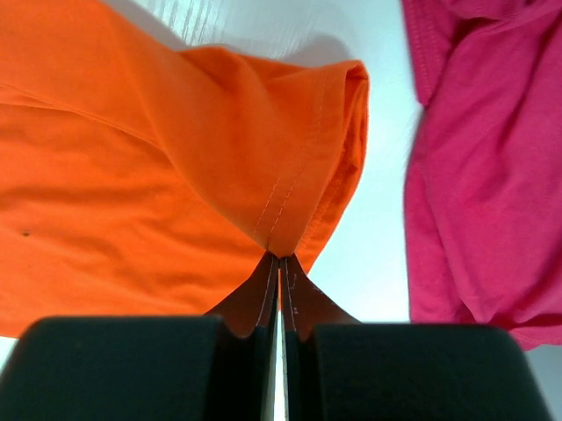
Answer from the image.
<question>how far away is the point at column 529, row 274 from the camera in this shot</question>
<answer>26 cm</answer>
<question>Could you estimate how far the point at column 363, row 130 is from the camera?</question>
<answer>21 cm</answer>
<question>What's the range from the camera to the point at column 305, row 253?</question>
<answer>25 cm</answer>
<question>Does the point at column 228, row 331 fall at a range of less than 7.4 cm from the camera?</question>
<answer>yes</answer>
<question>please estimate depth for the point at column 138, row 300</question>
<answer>27 cm</answer>
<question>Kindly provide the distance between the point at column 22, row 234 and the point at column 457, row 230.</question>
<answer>30 cm</answer>
